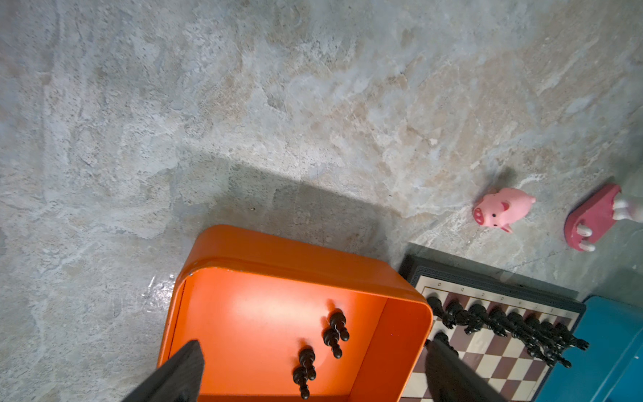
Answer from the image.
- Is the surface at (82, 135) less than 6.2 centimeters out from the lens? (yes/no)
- No.
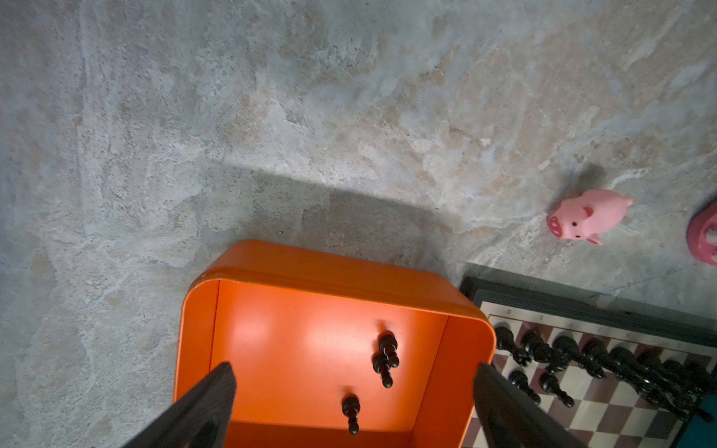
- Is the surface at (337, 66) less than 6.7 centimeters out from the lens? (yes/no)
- No.
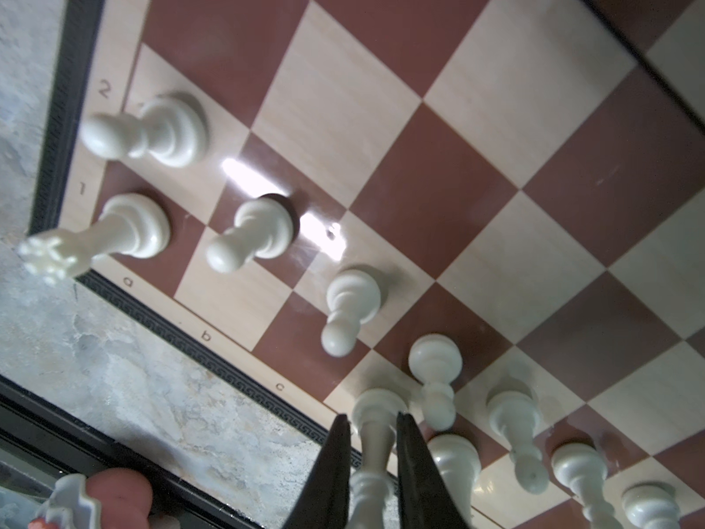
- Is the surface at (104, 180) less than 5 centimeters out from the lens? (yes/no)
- No.
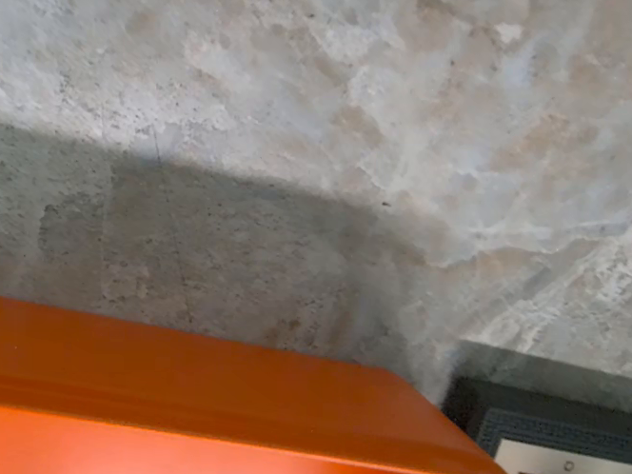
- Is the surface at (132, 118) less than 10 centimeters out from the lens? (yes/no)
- No.
